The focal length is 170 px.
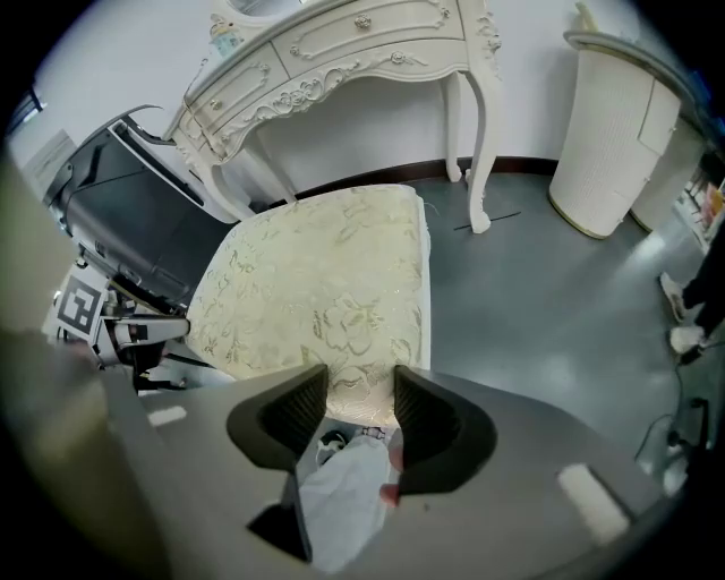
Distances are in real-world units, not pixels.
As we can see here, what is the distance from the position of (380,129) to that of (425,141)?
22.4 cm

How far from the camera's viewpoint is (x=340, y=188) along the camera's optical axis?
938 millimetres

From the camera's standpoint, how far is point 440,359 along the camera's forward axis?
0.454m

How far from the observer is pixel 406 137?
2.166 feet

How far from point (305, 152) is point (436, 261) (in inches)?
33.41

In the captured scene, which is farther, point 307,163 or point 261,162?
point 307,163

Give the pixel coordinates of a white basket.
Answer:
[619, 136]

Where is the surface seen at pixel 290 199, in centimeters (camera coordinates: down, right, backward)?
(-50.5, -44.1, -92.2)

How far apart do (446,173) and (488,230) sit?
43.2cm

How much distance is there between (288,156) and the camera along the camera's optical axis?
76.2 cm

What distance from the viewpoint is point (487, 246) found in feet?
1.827

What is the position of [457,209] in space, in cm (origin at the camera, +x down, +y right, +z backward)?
(-33.5, 41.1, -67.4)

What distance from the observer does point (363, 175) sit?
857 millimetres

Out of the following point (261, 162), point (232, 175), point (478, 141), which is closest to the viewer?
point (478, 141)

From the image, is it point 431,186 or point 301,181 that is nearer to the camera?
point 431,186

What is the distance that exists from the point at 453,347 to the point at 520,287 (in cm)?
31.1

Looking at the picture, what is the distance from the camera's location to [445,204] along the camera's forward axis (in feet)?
2.312

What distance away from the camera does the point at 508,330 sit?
420mm
